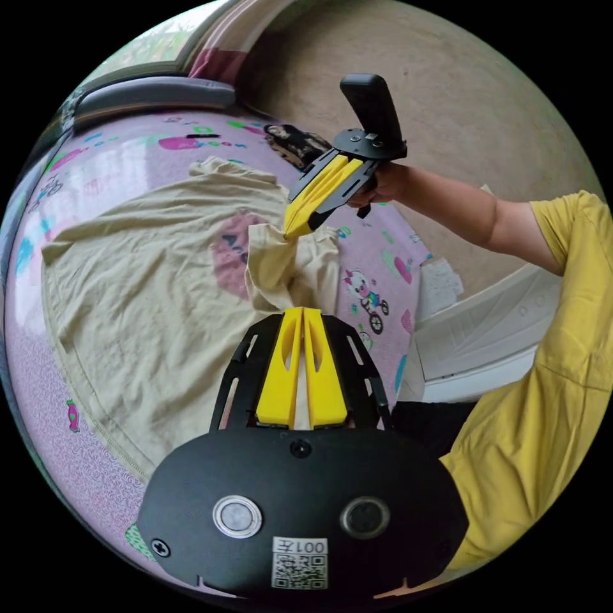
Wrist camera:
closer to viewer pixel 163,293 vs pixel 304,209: pixel 304,209
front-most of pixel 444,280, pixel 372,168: pixel 372,168
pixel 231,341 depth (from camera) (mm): 224
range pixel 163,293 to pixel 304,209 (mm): 211
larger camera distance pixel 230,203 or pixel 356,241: pixel 356,241
